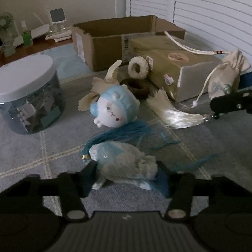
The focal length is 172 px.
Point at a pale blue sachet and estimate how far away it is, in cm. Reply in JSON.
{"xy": [121, 162], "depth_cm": 13.9}
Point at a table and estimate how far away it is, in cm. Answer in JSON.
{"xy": [13, 153], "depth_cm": 17.8}
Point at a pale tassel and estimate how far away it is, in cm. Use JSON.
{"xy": [176, 114], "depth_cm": 20.6}
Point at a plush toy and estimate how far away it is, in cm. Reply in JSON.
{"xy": [114, 110], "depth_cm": 18.0}
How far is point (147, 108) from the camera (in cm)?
23.3
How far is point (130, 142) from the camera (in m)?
0.191
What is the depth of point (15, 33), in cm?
69.3
